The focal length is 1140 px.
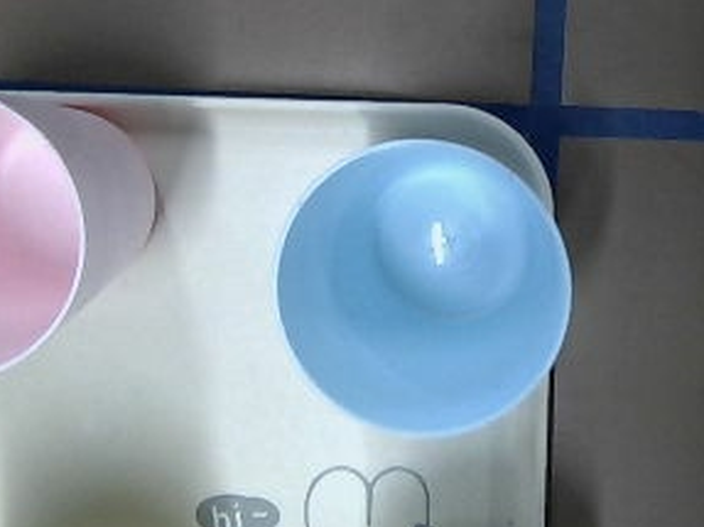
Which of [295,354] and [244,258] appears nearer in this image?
[295,354]

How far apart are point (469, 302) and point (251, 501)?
102 mm

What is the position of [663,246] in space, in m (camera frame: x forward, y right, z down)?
(0.362, 0.101, -0.005)

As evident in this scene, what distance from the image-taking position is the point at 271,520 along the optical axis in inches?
15.77

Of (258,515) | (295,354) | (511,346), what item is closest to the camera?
(295,354)

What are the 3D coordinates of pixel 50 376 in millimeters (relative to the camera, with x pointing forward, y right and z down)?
(403, -99, 37)

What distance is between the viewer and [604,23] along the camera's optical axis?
353mm

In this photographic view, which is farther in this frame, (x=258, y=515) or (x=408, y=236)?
(x=258, y=515)

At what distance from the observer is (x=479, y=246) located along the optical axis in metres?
0.369

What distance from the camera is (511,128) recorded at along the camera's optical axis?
356 millimetres

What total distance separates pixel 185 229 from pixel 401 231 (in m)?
0.071

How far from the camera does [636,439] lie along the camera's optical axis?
0.375 m

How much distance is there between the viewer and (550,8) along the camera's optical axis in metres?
0.355

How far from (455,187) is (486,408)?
0.088 m

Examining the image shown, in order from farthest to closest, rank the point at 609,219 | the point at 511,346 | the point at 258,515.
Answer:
the point at 258,515 → the point at 609,219 → the point at 511,346

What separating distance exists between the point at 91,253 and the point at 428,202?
0.109 m

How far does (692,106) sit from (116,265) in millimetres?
184

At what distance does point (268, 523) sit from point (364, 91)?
0.150 metres

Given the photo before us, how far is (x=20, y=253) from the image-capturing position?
0.385 metres

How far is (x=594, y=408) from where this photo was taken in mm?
376

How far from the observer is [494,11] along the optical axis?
1.176 feet

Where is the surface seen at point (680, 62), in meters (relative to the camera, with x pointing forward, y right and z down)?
(0.351, 0.104, -0.064)

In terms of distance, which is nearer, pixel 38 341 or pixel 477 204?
pixel 38 341
